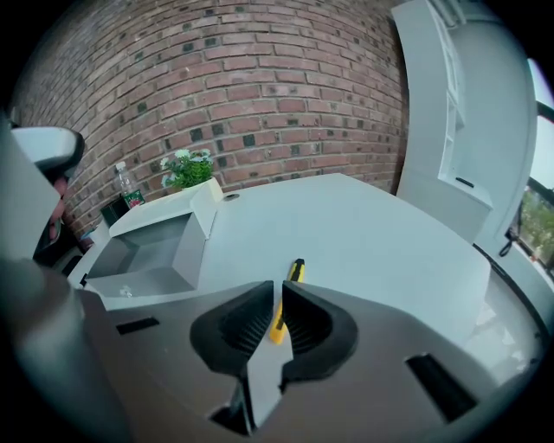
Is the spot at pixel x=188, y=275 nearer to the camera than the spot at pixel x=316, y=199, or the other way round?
spot at pixel x=188, y=275

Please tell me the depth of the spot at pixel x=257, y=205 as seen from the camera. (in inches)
13.7

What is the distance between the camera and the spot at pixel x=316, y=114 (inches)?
17.1

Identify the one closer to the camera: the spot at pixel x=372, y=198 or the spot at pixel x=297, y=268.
spot at pixel x=297, y=268

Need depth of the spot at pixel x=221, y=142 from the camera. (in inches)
16.0

